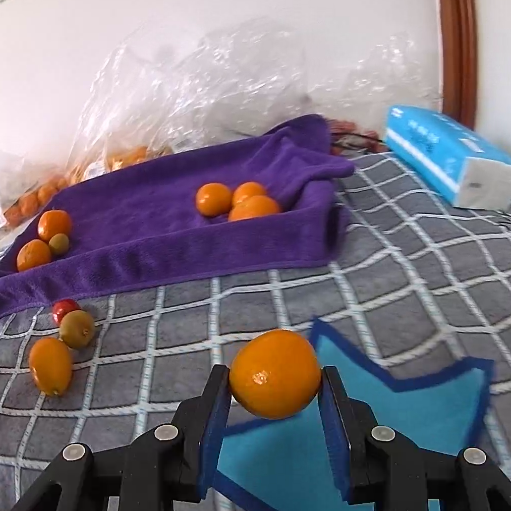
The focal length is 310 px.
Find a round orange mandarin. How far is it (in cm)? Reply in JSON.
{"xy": [275, 374], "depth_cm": 10.2}
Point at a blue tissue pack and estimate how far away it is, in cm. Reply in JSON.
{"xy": [451, 162], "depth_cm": 23.0}
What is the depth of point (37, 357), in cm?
15.1
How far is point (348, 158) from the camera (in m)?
0.348
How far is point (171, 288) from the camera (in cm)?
22.0
